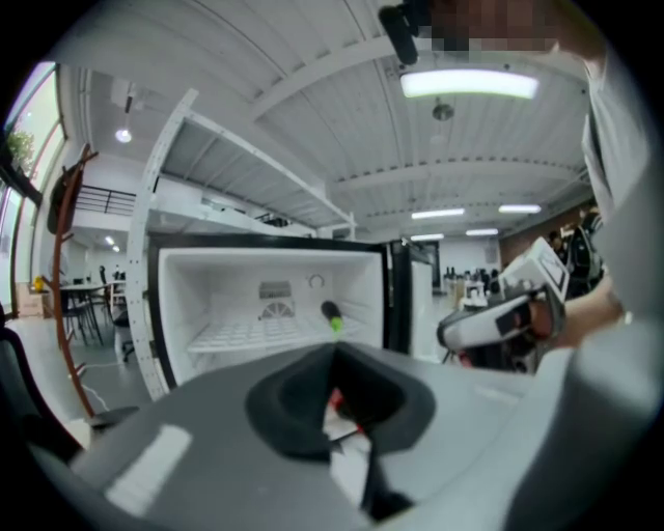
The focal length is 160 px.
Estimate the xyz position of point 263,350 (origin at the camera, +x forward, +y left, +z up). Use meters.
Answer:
(0.387, 0.197, -0.238)

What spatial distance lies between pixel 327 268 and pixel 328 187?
2360 mm

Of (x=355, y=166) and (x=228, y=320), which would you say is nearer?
(x=228, y=320)

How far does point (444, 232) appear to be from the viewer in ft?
14.79

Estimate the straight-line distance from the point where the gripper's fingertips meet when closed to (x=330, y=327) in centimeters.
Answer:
23.1

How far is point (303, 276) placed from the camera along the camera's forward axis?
44.8 centimetres

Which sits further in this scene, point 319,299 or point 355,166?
point 355,166

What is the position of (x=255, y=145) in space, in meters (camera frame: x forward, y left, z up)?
(1.398, 0.870, 1.347)

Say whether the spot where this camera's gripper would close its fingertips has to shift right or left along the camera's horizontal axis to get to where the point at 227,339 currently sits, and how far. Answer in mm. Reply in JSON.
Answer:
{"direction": "left", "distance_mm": 203}

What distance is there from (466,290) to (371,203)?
355.2 cm

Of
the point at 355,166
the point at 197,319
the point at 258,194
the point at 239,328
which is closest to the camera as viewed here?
the point at 197,319

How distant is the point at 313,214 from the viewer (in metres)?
1.68

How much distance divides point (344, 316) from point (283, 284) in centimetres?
18.9

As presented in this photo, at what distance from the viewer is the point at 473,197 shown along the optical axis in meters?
2.81

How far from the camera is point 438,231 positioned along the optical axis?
4562 millimetres

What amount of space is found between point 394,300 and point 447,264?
598.5 cm

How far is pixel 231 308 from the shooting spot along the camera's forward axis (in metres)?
0.35

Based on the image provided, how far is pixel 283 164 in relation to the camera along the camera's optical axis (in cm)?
180.2

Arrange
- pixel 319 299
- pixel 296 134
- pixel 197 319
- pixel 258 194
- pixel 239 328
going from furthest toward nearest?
pixel 296 134 > pixel 258 194 > pixel 319 299 > pixel 239 328 > pixel 197 319

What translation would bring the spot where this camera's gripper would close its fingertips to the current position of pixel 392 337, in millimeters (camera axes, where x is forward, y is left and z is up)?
(178, -111, -92)

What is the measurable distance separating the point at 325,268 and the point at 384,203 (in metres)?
3.69

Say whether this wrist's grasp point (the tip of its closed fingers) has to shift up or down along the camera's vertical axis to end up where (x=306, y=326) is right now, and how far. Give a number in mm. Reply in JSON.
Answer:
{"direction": "down", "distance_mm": 85}

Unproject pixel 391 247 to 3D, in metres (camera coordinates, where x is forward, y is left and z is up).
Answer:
(0.292, -0.113, 0.035)

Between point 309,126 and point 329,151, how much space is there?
52.5cm

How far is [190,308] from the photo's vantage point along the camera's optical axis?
0.723ft

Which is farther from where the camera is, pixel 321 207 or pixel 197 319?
pixel 321 207

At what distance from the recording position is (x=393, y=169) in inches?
89.14
